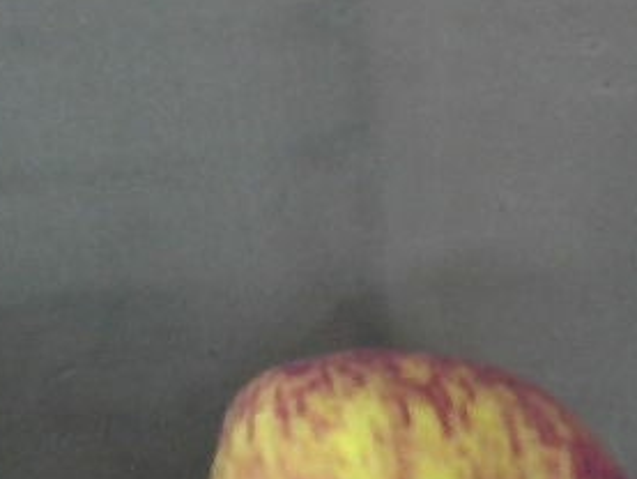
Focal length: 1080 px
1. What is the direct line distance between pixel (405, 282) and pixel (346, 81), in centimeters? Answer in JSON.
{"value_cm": 3.0}
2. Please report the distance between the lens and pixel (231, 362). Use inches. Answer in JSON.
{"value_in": 6.3}
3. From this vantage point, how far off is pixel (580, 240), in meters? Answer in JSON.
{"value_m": 0.155}
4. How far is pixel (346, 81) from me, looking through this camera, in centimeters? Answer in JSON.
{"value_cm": 15.1}
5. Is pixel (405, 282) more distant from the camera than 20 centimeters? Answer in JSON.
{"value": false}
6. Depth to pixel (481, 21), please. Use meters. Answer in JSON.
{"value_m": 0.149}
